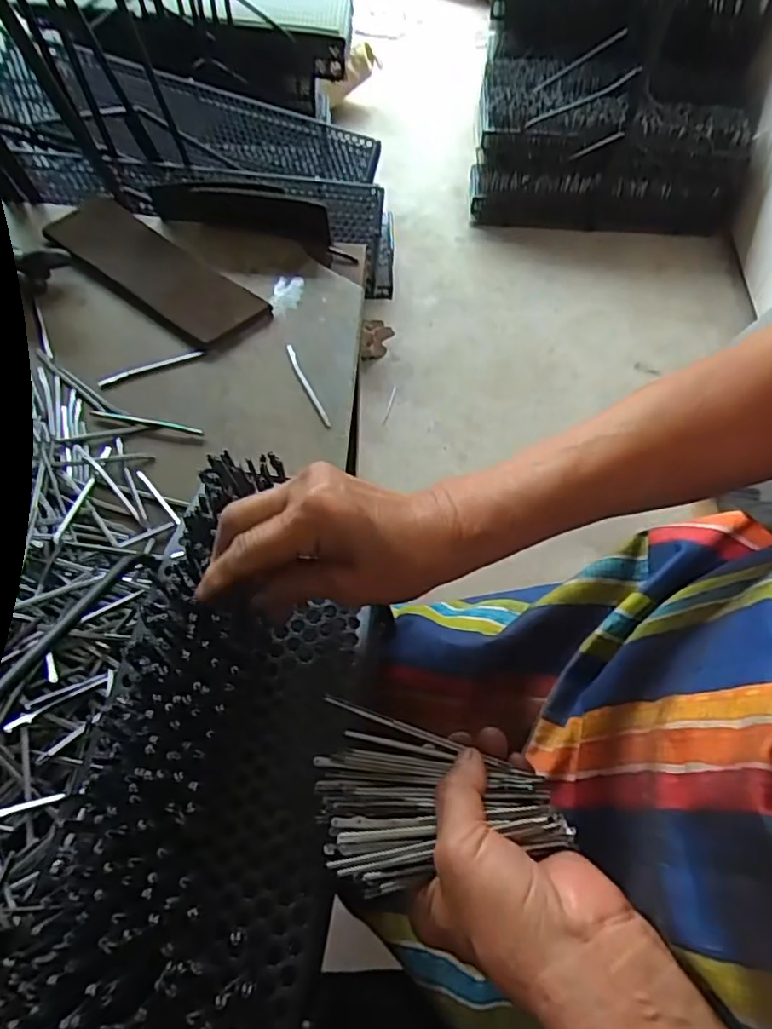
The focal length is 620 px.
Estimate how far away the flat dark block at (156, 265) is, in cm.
65.0
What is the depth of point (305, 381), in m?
0.584
